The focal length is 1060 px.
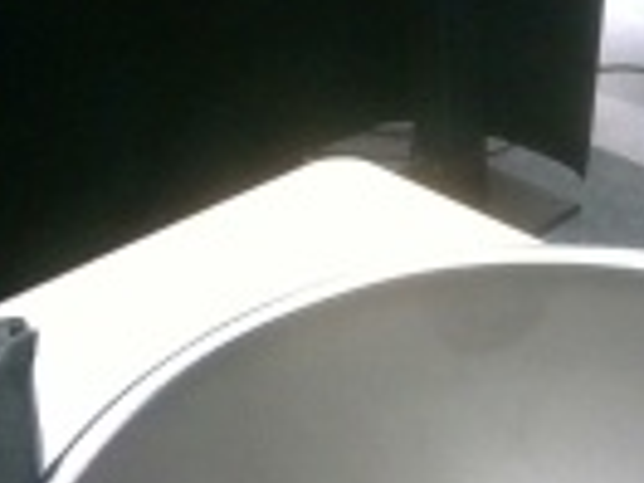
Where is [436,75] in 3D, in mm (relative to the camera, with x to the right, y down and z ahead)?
(156, -221, 1419)

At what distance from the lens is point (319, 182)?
1.859 ft

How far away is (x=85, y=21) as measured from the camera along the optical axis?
104.1cm

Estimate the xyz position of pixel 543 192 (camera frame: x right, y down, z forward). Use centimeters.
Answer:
(37.1, -8.1, 174.6)

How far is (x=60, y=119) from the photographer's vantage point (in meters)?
1.06

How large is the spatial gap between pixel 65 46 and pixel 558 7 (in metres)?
0.58

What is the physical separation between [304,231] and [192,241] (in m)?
0.06

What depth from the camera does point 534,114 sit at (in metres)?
1.36

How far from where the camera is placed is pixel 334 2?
4.138 ft

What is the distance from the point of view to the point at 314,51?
1.26 m

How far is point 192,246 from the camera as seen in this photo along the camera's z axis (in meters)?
0.52

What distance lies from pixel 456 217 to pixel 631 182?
140.7cm

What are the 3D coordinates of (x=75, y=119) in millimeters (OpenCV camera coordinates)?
(-238, -118, 1068)

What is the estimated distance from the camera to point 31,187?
105.8cm

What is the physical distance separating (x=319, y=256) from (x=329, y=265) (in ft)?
0.04

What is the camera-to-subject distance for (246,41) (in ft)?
3.90
